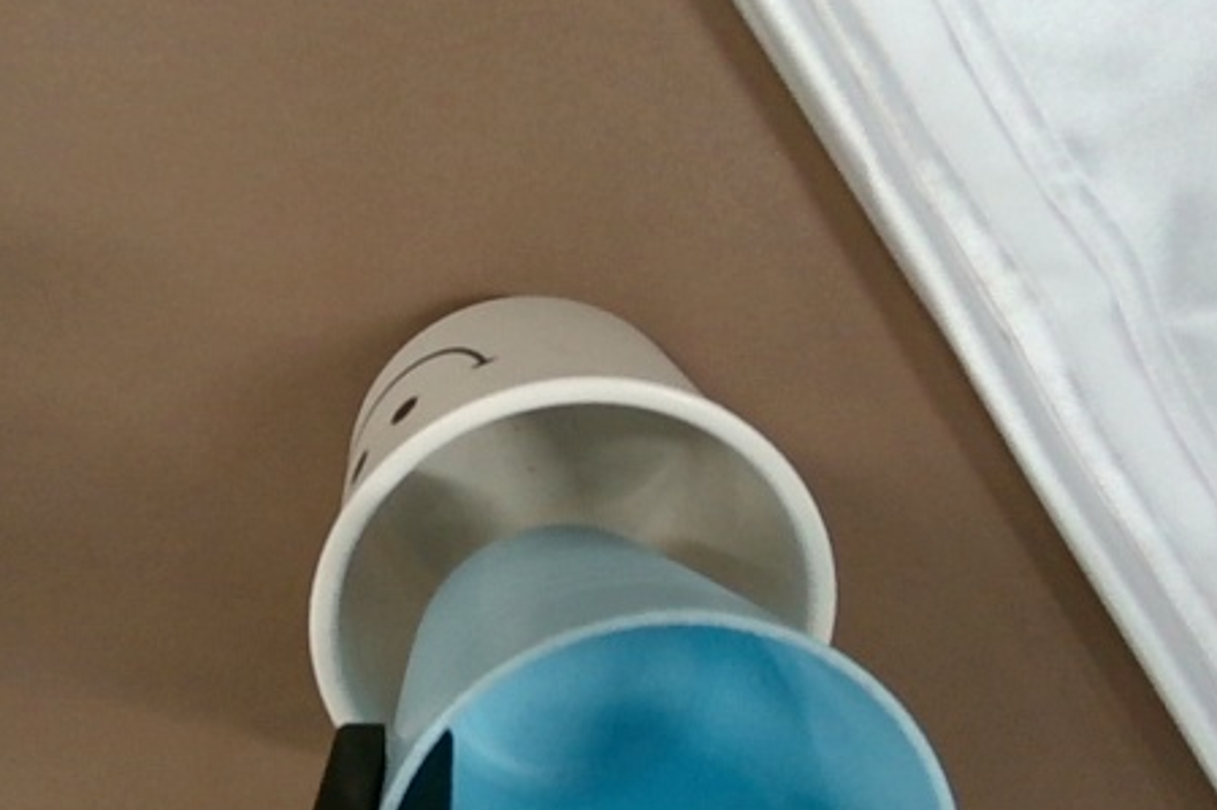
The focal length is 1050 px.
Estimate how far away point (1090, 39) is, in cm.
22.7
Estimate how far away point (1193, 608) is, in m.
0.259
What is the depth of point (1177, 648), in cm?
26.1
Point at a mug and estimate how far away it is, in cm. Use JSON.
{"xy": [491, 451], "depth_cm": 25.2}
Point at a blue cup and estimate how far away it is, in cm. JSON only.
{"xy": [722, 800], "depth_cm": 18.9}
